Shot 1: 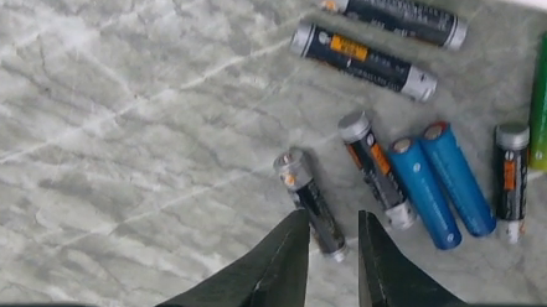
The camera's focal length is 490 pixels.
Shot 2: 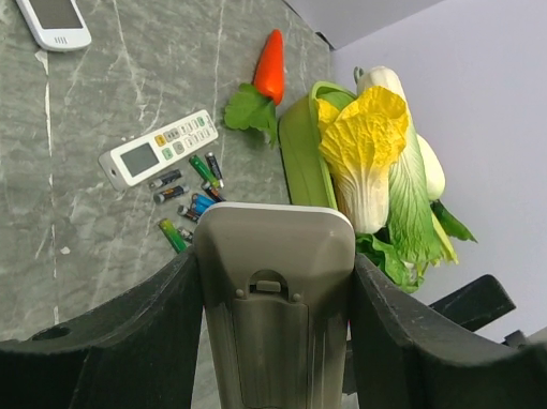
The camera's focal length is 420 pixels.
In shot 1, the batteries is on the right.
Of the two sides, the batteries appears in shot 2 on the left.
